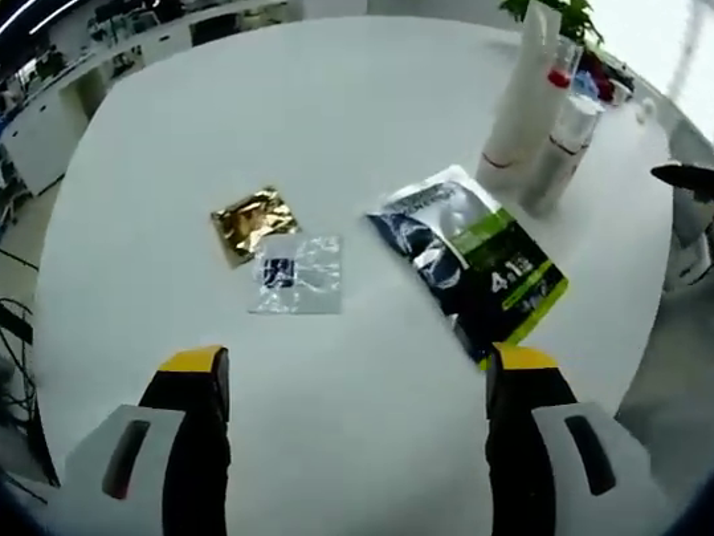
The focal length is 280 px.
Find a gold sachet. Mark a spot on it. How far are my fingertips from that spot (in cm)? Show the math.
Where the fingertips would meet: pixel (344, 338), depth ≈ 12.4 cm
Gold sachet: pixel (252, 222), depth ≈ 22.3 cm
Ahead = object depth − fingertip depth = 22.3 − 12.4 = 9.9 cm
Right of the fingertips ≈ -7.8 cm
Down from the fingertips ≈ -5.7 cm
Distance = √(ahead² + right² + down²) = √(9.9² + (-7.8)² + (-5.7)²) = 13.8 cm
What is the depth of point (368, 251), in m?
0.209
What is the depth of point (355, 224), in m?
0.224
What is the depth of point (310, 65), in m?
0.453
